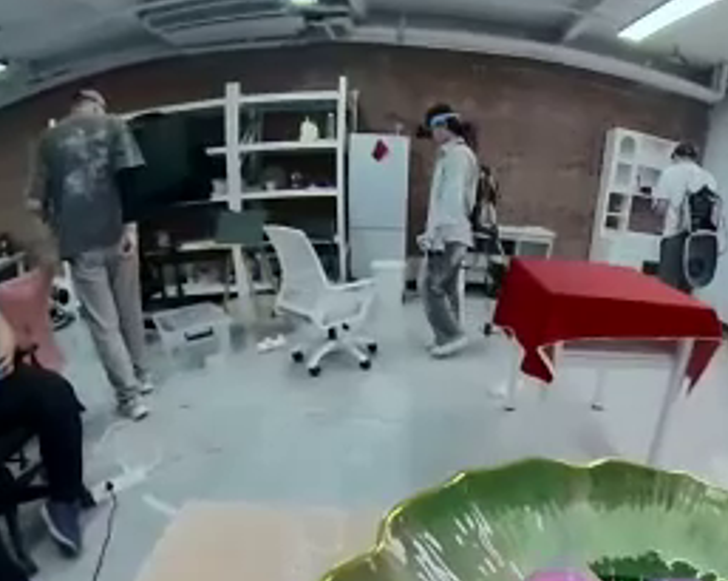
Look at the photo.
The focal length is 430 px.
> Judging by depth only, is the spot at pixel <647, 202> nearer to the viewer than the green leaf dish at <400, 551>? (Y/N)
N
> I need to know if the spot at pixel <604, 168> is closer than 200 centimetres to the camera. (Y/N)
N
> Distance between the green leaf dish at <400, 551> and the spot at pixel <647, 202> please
5206 millimetres
